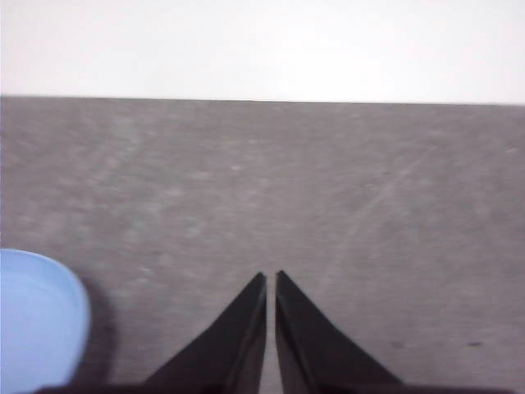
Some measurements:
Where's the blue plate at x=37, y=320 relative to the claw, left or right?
left
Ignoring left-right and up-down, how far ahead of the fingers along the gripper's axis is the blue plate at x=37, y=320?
10.8 cm
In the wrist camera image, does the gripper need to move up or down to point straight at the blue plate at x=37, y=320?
down
